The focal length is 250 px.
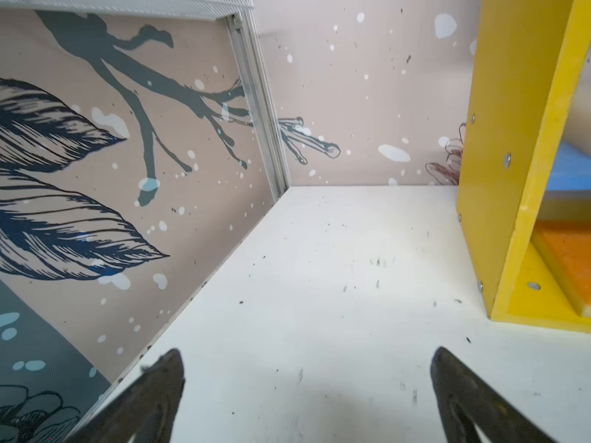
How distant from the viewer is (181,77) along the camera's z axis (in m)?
0.399

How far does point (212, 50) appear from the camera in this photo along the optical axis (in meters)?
0.448

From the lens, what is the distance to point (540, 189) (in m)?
0.164

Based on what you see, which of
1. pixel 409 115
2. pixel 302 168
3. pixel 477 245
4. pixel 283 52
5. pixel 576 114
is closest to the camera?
pixel 576 114

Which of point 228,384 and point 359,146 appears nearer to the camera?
point 228,384

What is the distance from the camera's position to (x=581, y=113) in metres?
0.170

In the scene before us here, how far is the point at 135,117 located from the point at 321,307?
338mm

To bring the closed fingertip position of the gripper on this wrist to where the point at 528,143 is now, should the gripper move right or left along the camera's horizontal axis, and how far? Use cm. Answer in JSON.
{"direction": "right", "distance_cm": 15.7}

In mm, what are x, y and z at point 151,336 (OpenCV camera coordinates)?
(-209, 156, 377)

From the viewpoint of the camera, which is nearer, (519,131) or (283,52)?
(519,131)

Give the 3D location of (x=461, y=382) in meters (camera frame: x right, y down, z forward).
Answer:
(0.051, 0.046, 0.075)

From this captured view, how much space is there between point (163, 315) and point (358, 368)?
12.03 inches

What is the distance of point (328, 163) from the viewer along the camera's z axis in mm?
577

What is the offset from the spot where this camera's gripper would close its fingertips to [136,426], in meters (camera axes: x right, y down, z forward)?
(-0.047, 0.005, -0.022)

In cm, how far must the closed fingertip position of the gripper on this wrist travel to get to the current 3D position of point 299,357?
17.5

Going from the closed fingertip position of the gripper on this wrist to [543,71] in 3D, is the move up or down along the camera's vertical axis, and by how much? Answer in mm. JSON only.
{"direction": "up", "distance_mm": 135}

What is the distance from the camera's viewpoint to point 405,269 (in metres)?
0.311

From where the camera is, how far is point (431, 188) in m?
0.453

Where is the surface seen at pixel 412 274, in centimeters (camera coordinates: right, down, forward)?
(14.5, 6.1, 30.2)

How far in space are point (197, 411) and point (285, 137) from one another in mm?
503

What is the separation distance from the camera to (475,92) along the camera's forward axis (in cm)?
27.9

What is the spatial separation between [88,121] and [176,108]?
12.5 cm

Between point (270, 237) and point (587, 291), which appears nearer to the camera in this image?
point (587, 291)

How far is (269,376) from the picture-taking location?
0.800ft

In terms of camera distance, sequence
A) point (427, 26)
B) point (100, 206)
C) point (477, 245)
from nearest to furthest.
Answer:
point (477, 245) → point (100, 206) → point (427, 26)

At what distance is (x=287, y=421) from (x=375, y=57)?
20.11 inches

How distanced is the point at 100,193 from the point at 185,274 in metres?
0.169
